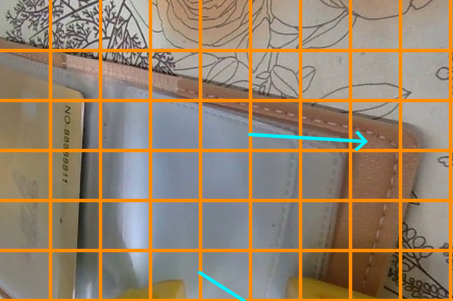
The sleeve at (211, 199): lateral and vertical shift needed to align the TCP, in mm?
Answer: Move 7 mm to the left and 17 mm up to align with the sleeve at (211, 199).
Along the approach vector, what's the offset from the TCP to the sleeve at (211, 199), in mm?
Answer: It's 17 mm.
